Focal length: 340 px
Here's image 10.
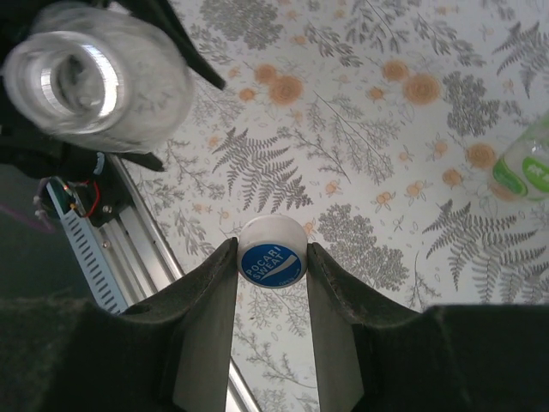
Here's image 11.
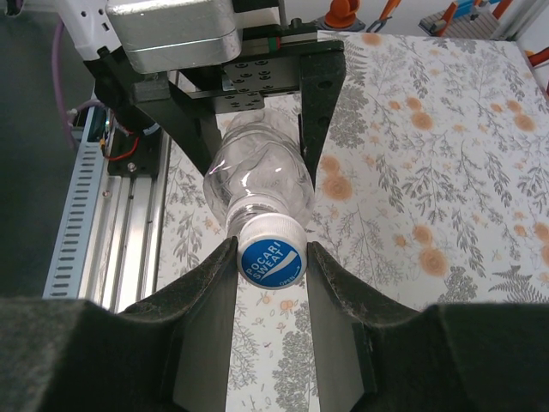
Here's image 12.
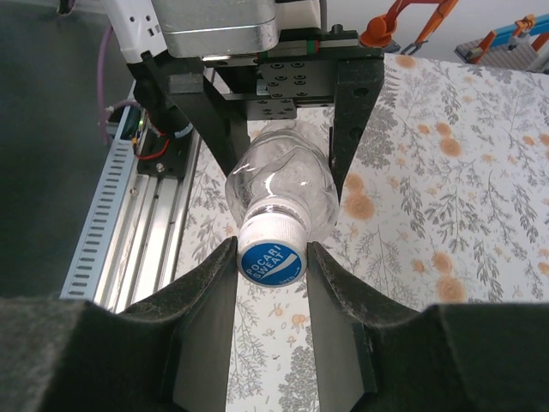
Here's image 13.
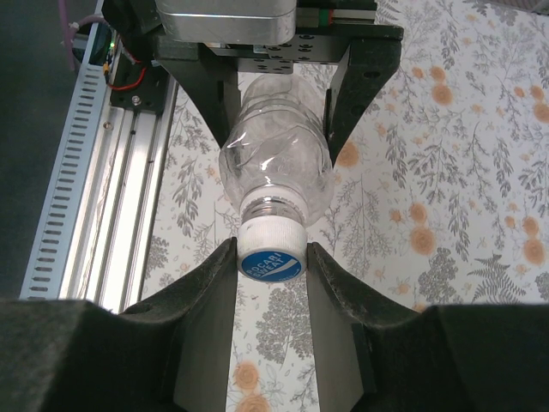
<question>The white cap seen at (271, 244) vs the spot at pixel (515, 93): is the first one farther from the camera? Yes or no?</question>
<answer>No</answer>
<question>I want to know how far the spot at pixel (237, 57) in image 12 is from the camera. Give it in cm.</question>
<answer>Somewhere near 17.0cm.</answer>
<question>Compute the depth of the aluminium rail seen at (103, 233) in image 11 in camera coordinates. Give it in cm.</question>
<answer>Looks like 45.1cm.</answer>
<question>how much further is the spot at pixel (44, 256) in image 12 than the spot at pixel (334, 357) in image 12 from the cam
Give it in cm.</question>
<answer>By about 35.5cm.</answer>
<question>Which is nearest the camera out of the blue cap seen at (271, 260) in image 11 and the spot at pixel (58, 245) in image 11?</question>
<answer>The nearer one is the blue cap seen at (271, 260) in image 11.</answer>
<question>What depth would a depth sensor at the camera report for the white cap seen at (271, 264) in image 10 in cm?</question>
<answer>Its depth is about 13.7cm.</answer>
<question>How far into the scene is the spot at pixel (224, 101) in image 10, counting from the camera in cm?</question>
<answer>Around 48.4cm.</answer>
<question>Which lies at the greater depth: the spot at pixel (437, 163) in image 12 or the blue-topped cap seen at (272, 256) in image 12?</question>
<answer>The spot at pixel (437, 163) in image 12 lies farther out.</answer>
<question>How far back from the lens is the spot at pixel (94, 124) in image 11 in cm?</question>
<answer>Depth: 52.8cm.</answer>
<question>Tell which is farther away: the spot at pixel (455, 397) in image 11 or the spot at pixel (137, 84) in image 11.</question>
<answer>It would be the spot at pixel (137, 84) in image 11.</answer>
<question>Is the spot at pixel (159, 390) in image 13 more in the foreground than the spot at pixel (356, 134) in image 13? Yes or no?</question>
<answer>Yes</answer>
